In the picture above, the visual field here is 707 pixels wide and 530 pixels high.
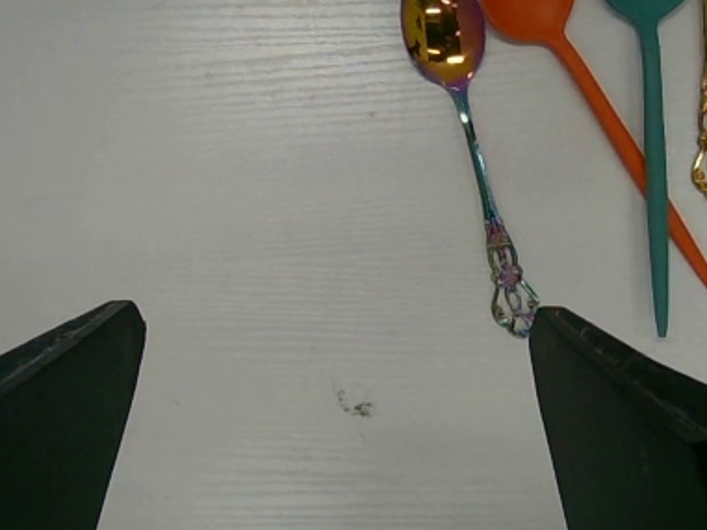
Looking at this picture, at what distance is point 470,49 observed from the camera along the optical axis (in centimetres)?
29.6

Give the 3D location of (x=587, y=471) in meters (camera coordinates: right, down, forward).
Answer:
(0.037, 0.033, 0.115)

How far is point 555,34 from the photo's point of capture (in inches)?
11.74

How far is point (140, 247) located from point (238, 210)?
48 millimetres

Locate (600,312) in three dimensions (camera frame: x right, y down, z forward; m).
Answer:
(0.105, 0.020, 0.309)

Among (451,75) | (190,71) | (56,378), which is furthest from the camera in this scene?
(190,71)

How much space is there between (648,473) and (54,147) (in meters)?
0.306

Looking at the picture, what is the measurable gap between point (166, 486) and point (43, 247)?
0.401 ft

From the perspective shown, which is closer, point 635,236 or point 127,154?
point 635,236

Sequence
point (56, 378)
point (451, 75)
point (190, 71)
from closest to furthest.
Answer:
point (56, 378), point (451, 75), point (190, 71)

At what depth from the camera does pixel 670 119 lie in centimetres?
30.3

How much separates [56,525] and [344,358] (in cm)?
21.2

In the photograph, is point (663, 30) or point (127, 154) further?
point (127, 154)

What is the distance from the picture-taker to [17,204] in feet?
1.090

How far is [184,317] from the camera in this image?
0.326 meters

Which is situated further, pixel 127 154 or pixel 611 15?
pixel 127 154

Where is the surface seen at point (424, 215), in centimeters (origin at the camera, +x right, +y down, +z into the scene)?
(3.1, -2.1, 31.4)

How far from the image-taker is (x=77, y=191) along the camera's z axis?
329 millimetres

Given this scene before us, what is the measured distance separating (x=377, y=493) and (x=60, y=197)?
0.195 meters

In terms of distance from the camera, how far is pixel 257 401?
1.065ft

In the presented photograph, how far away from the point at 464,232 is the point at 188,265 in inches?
4.85

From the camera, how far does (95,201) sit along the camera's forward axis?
12.94 inches

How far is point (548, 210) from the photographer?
1.015ft
